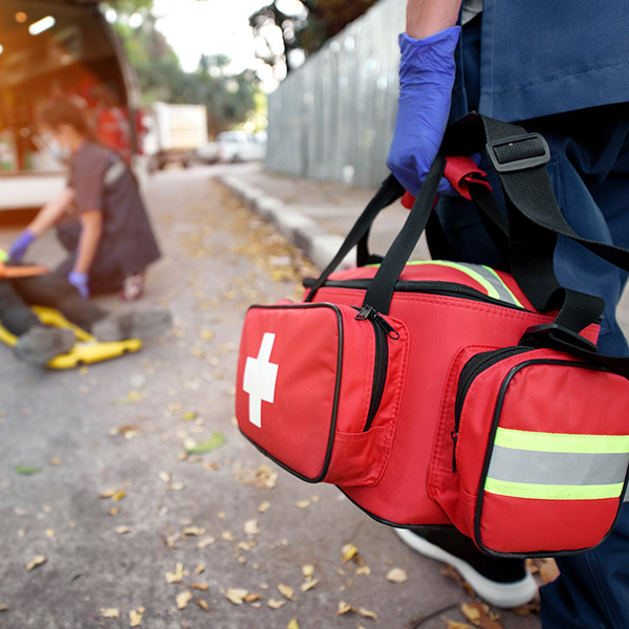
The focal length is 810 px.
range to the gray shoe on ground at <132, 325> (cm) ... 219
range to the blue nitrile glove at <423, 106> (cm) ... 108
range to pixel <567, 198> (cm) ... 103
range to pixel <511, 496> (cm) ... 93
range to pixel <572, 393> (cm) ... 93
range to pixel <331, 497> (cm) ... 152
